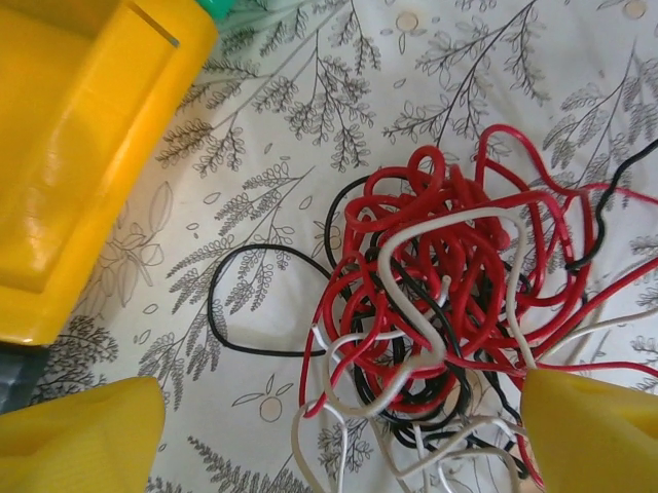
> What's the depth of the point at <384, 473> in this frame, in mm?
Its depth is about 133 millimeters.
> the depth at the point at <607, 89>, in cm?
Maybe 15.2 centimeters.
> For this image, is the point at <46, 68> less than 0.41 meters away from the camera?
Yes.
